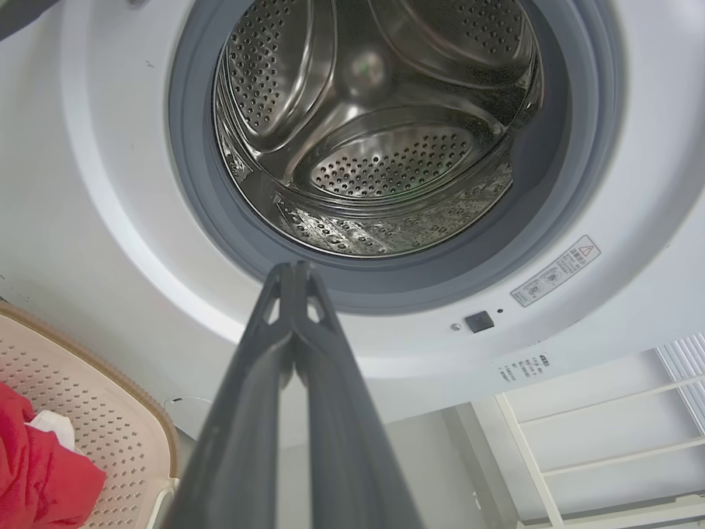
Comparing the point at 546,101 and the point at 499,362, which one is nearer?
the point at 546,101

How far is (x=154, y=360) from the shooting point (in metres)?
0.460

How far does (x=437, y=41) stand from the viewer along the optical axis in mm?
594

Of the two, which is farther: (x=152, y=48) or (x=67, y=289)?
(x=67, y=289)

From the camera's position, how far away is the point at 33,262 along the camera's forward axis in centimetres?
37.7

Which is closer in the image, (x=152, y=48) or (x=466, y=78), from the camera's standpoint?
(x=152, y=48)

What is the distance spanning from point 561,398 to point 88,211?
6.359ft

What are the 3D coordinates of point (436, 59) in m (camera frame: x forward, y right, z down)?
(0.614, 0.131, -0.323)

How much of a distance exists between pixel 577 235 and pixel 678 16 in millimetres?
167

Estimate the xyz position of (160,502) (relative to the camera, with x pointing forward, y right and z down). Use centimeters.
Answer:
(38.1, -19.9, 24.9)

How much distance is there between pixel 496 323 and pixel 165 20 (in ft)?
1.325

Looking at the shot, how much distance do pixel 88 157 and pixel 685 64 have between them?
1.502ft

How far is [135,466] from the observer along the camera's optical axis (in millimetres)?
423

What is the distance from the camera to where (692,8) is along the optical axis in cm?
25.1

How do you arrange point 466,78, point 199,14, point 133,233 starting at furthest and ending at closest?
point 466,78 → point 133,233 → point 199,14

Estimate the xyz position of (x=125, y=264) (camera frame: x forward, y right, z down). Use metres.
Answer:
(0.370, -0.234, 0.001)

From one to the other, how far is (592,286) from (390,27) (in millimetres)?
464

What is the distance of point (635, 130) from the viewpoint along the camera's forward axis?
0.984ft

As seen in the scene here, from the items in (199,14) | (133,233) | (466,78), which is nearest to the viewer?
(199,14)

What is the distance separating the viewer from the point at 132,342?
1.452 feet

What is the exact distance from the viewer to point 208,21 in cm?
26.0

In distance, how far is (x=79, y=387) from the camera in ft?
1.269

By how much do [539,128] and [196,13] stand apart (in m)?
0.292
